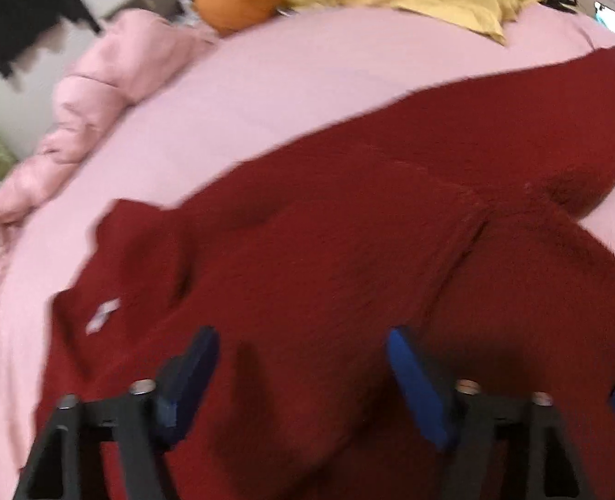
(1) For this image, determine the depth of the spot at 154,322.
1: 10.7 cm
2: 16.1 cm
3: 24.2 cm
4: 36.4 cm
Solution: 2
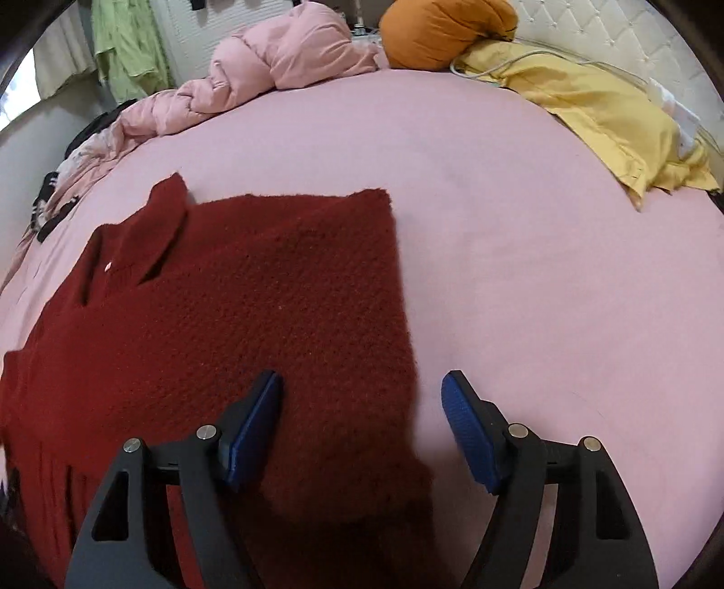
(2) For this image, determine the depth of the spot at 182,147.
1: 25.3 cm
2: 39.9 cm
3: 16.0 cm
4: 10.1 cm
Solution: 2
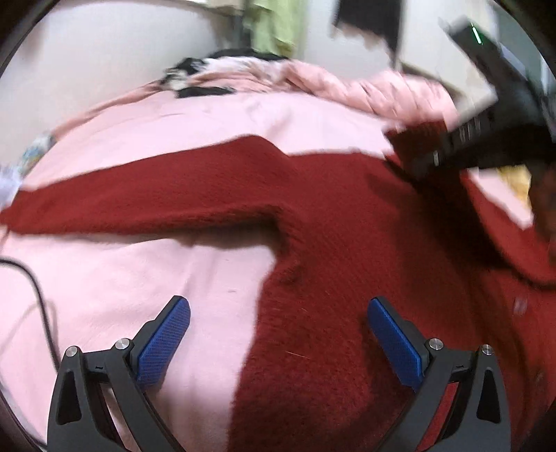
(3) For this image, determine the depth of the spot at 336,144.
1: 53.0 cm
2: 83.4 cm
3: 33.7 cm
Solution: 3
